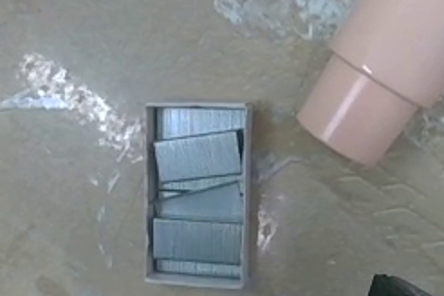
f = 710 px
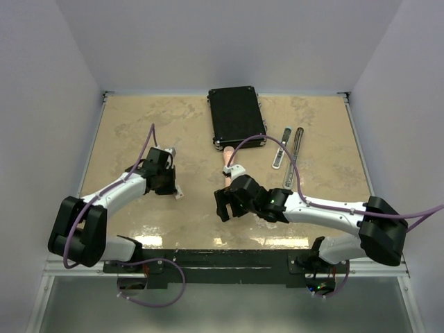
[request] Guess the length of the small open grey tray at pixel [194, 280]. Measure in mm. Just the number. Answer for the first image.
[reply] 53
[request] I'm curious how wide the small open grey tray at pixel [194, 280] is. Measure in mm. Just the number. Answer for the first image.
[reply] 31
